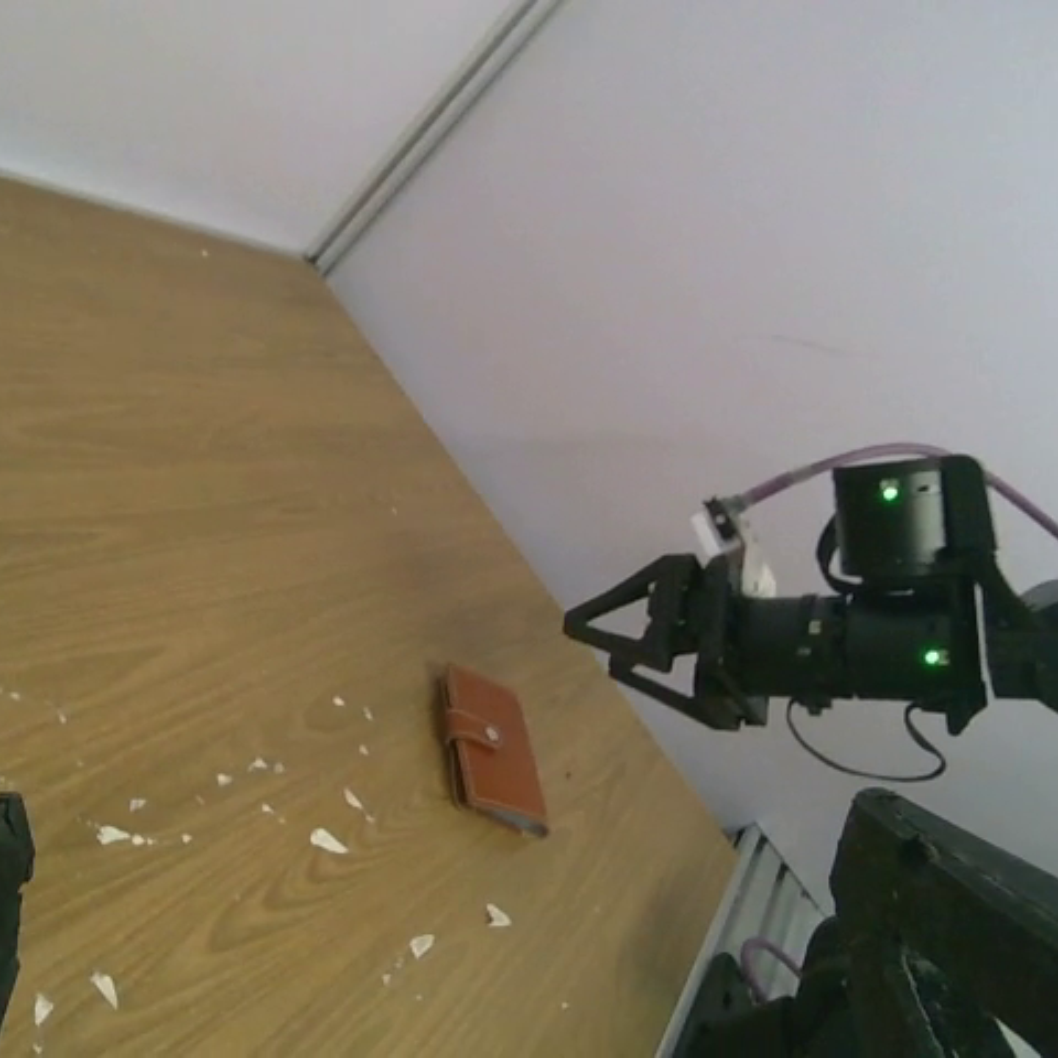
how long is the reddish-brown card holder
10.1 centimetres.
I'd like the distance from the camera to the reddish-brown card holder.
55.1 centimetres.
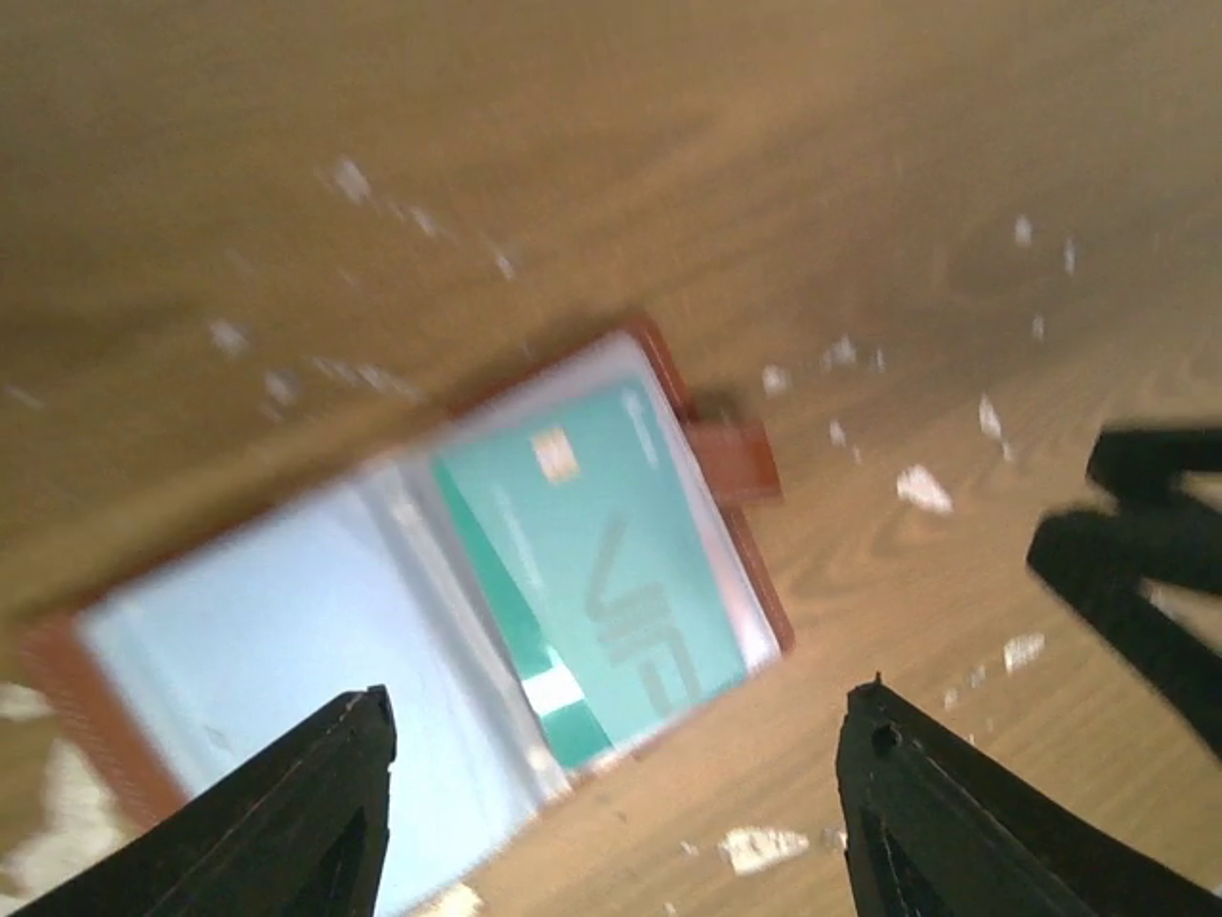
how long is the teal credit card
8.5 centimetres.
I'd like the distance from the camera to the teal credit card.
17.7 centimetres.
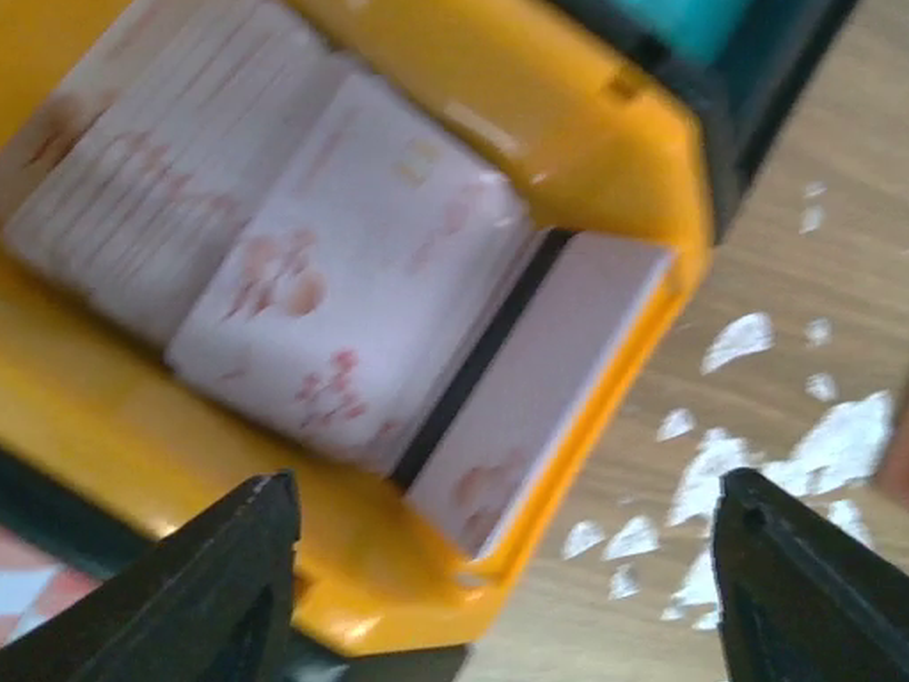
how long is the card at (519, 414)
8.6 centimetres.
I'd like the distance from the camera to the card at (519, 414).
17.0 centimetres.
